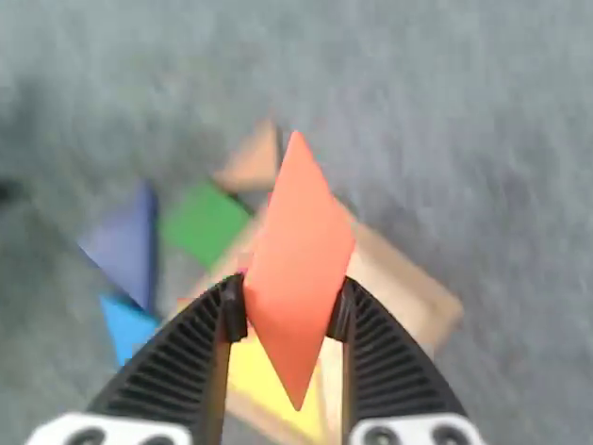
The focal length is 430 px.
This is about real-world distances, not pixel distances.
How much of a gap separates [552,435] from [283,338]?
0.233 m

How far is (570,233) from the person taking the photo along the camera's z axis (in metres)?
0.263

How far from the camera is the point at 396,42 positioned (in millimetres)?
247

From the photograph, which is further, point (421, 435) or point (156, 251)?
point (156, 251)

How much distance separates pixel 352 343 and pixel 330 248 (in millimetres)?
31

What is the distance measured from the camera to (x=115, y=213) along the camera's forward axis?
22.2 cm

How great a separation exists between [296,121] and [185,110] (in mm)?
60

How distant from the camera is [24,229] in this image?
0.215 m

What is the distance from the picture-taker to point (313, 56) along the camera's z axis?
23.9 cm

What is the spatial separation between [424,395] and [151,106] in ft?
0.649

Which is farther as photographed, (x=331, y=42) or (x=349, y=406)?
(x=331, y=42)

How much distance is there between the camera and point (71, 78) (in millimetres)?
220

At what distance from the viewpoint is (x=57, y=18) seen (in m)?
0.219

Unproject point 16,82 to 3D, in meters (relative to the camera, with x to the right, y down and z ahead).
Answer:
(-0.142, -0.071, 0.216)

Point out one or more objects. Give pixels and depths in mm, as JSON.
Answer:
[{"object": "square wooden tray", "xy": [411, 291], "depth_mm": 246}]

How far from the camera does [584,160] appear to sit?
26.5cm

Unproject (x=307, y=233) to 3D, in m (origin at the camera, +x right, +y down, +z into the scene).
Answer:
(0.003, 0.003, 0.121)

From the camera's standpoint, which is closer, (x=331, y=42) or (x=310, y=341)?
(x=310, y=341)
